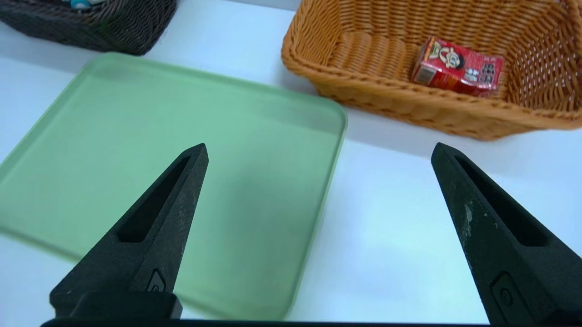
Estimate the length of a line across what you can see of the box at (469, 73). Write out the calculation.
Physical size ≈ 9.1 cm
Edges: (418, 58), (498, 82)
Size in pixels = √((498 − 418)² + (82 − 58)²) = 84 px
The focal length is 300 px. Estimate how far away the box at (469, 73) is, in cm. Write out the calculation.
Distance = focal length × physical size ÷ size in pixels = 300 × 9.1 ÷ 84 = 32.5 cm
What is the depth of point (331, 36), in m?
0.403
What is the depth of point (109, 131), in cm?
37.6
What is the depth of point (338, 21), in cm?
40.8
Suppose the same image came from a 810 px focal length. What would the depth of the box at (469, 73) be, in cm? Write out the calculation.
Distance = focal length × physical size ÷ size in pixels = 810 × 9.1 ÷ 84 = 87.8 cm
